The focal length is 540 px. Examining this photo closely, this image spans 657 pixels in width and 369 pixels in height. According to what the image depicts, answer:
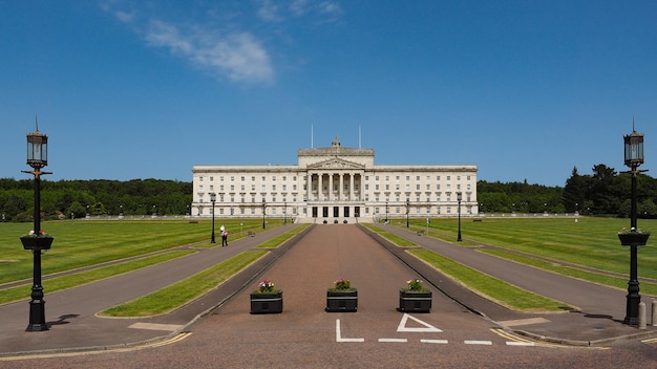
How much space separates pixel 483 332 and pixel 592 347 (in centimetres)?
331

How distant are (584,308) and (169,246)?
4461 cm

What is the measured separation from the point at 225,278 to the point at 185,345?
1525 centimetres

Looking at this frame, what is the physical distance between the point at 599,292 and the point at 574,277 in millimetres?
6024

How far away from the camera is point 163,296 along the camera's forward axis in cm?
2536

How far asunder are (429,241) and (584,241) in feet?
55.2

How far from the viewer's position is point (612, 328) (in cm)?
1825

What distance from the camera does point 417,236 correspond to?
7350 cm

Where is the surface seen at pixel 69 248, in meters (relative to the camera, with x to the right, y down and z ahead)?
(-25.63, 6.39, 53.16)

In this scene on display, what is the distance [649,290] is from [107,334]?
25146 mm

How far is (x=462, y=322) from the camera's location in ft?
64.7

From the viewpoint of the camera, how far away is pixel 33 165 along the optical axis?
19781 mm

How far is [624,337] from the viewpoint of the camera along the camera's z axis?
1706 centimetres

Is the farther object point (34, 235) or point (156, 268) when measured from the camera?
point (156, 268)

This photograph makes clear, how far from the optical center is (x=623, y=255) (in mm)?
44406

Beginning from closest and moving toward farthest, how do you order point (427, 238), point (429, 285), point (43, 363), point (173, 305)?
point (43, 363) < point (173, 305) < point (429, 285) < point (427, 238)

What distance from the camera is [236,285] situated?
28.9 metres

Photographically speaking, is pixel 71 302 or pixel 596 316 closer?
pixel 596 316

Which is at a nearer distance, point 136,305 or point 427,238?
point 136,305

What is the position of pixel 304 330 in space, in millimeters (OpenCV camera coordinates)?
(-807, 5001, 18328)

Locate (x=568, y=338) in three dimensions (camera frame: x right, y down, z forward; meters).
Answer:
(7.62, 4.88, 17.05)

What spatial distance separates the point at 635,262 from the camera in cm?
1964

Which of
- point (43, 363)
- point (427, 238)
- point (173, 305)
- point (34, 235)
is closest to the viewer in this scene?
point (43, 363)
